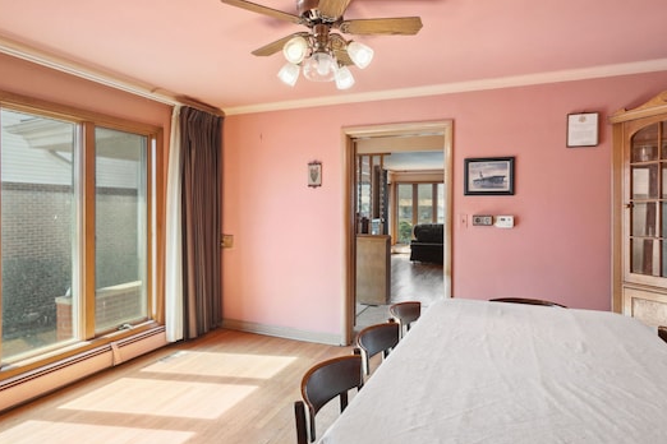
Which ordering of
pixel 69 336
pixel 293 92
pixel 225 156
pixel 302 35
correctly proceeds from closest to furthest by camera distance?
pixel 302 35 < pixel 69 336 < pixel 293 92 < pixel 225 156

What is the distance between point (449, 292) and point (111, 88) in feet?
11.2

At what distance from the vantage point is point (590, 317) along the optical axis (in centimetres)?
207

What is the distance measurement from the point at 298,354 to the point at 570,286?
242 centimetres

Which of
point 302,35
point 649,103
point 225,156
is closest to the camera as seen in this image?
point 302,35

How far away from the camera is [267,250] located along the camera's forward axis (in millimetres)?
4319

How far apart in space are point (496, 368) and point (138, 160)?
11.6 feet

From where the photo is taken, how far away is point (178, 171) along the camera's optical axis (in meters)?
3.89

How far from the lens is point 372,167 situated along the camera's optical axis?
7375 millimetres

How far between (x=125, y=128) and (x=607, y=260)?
13.6 feet

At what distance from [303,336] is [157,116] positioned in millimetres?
2600

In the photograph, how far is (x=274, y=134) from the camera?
13.9 ft

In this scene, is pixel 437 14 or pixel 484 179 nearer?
pixel 437 14

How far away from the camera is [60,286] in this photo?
314cm

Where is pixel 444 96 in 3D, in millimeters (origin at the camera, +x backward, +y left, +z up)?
(-3552, -987, 1118)

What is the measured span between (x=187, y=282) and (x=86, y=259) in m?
0.98

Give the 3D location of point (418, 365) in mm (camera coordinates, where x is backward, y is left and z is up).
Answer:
(-1477, -321, -542)

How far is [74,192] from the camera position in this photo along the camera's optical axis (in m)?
3.22

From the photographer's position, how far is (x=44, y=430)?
2.42 meters

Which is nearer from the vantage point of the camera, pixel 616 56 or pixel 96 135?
pixel 616 56

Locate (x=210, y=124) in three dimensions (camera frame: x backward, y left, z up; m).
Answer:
(-4.29, 1.31, 1.04)

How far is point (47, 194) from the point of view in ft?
9.94

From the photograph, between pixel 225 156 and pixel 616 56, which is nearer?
pixel 616 56
